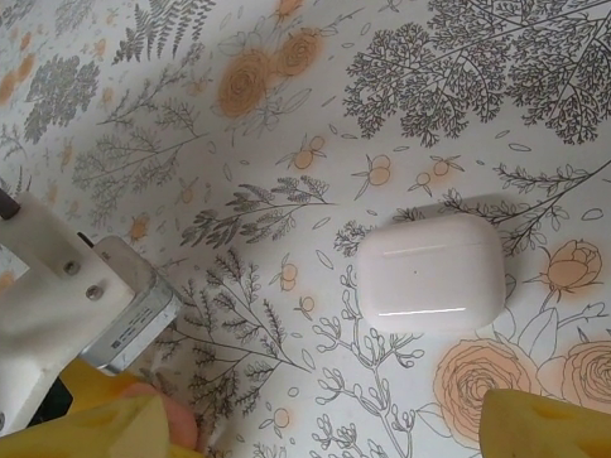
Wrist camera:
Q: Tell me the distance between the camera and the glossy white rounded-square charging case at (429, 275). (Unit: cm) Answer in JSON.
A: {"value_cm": 18.5}
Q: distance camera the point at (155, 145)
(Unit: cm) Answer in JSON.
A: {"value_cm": 34.5}
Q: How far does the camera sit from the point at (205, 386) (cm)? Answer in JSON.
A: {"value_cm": 26.7}
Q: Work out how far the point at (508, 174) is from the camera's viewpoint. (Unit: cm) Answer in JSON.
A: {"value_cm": 19.7}
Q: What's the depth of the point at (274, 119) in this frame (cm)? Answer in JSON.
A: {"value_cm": 28.2}
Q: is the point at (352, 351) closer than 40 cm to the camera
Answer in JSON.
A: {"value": true}
